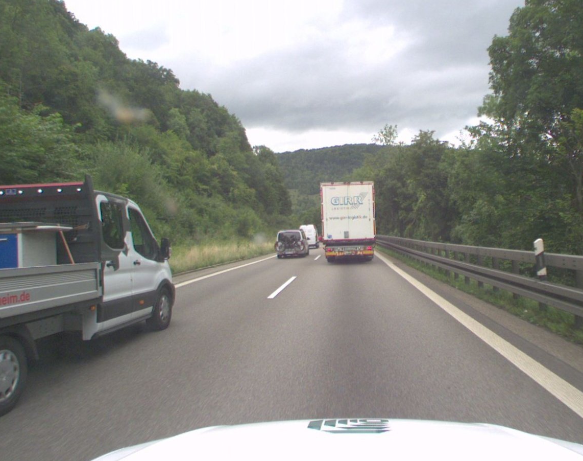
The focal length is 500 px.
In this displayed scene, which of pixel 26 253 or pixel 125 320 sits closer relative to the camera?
pixel 26 253

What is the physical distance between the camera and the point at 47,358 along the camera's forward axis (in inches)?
212

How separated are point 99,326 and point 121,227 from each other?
4.88 feet

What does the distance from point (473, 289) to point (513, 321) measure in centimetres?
365

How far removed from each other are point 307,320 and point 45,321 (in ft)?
14.2

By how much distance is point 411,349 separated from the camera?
6.19m

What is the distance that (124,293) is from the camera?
23.1 ft

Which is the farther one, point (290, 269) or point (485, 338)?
point (290, 269)

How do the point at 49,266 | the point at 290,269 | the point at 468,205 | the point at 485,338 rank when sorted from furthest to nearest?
1. the point at 468,205
2. the point at 290,269
3. the point at 485,338
4. the point at 49,266

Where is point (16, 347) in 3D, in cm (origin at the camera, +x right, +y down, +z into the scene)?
(-288, 123, 559)

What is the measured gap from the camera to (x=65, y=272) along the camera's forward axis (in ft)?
18.5

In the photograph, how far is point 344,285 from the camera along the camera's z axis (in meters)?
14.2

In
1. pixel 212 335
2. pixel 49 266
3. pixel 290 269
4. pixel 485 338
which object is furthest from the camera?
pixel 290 269

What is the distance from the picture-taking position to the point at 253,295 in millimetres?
12743

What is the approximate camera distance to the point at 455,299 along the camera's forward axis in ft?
35.1

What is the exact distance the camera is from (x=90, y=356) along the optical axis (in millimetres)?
6069

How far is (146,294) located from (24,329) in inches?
97.7

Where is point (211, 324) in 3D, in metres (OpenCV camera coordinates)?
(-1.32, 1.58, 8.65)

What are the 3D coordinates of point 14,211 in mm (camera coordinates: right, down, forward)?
(-2732, -191, 5263)

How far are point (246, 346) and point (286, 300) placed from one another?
467 centimetres

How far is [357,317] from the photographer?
8.82 metres

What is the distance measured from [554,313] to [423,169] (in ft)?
127

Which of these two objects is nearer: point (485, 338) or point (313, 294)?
point (485, 338)
